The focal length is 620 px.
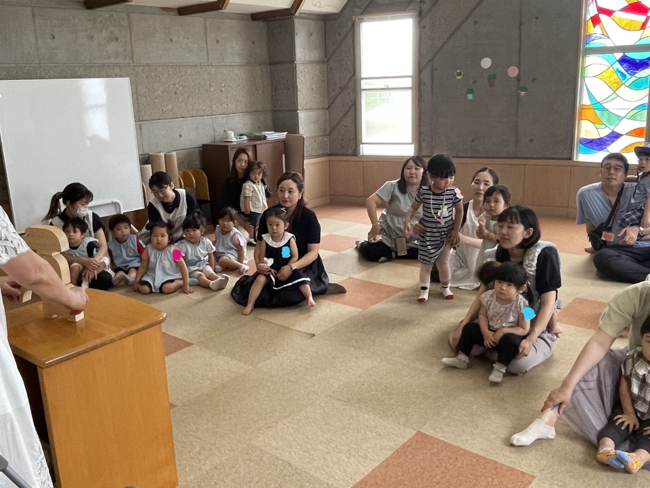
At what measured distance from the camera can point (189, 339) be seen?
4.23 meters

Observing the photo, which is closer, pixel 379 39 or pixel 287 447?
pixel 287 447

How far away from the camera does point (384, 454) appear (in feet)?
9.25

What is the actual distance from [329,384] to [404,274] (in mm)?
2277

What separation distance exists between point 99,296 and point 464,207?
3247mm

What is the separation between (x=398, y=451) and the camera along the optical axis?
2840 millimetres

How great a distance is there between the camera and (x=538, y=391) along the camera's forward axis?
11.1 ft

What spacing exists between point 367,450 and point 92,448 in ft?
4.15

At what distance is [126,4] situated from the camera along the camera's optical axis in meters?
6.43

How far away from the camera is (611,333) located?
2732mm

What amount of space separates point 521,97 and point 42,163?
5.50 meters

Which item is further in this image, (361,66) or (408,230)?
(361,66)

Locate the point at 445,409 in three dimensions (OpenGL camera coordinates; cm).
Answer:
(62, -85, -320)

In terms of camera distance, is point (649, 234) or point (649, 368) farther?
point (649, 234)

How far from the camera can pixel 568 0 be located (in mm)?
7092

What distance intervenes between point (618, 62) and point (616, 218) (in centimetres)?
249

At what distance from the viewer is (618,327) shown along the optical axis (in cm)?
273

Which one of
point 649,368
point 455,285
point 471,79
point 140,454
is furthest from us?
point 471,79

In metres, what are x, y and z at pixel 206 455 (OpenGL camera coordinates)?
(-0.55, -0.97, -2.85)

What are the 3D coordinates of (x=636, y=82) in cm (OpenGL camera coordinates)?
(352, 182, -701)

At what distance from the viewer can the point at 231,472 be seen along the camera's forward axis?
8.88 ft

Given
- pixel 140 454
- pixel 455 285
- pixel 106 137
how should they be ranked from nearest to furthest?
pixel 140 454
pixel 455 285
pixel 106 137

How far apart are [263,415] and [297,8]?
6.16 metres
